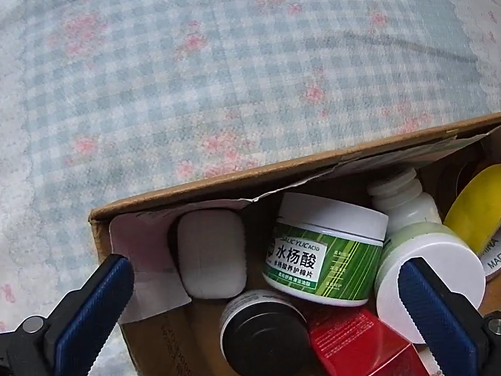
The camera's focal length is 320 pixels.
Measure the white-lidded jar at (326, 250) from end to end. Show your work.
Real size ≈ 6.1 cm
Edge pixels: (272, 237), (378, 264)
Apparent size = sqrt((378 - 272)^2 + (264 - 237)^2) = 109 px
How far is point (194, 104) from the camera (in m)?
0.212
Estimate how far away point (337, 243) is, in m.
0.156
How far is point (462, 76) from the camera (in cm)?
26.4
